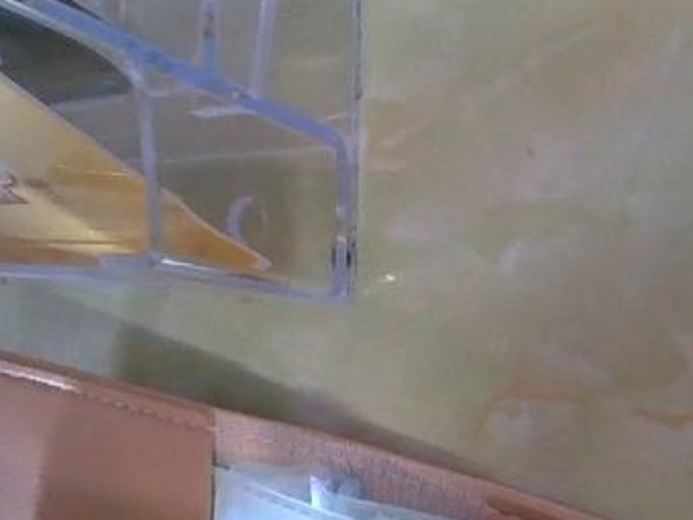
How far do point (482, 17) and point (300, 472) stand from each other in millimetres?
66

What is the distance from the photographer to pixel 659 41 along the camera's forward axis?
0.270 feet

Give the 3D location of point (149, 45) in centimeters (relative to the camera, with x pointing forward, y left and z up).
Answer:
(8.8, 2.0, 2.2)

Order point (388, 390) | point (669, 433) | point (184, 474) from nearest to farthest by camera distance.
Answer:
point (669, 433)
point (388, 390)
point (184, 474)

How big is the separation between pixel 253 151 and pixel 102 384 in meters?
0.051

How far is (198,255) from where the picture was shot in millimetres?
101

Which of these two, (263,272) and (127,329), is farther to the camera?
(127,329)

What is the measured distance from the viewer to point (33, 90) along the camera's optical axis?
0.092 metres

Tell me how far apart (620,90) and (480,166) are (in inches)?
0.75

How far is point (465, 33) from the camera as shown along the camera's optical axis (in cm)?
9.8

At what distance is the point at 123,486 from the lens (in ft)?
0.454

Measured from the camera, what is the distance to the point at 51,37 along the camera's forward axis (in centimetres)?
8.3

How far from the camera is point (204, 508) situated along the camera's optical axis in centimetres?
12.6

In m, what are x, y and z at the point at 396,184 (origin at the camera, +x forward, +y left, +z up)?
(0.105, -0.007, 0.010)

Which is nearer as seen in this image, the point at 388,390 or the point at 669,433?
the point at 669,433

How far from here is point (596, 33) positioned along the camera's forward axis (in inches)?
3.42

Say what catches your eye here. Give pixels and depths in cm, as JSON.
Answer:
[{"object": "pinkish-brown leather-like folding card holder", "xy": [88, 488], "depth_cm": 14.5}]

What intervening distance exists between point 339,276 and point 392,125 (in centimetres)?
2.2
